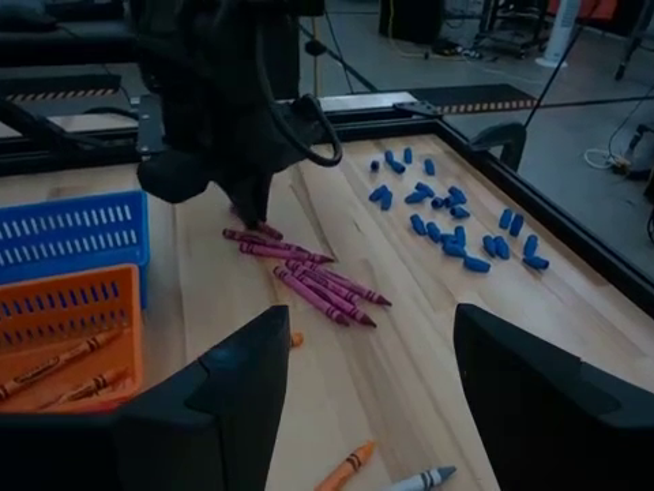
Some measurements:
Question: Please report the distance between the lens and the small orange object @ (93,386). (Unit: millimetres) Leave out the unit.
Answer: 299

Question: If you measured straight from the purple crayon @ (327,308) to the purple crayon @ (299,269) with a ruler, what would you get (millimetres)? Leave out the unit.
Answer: 56

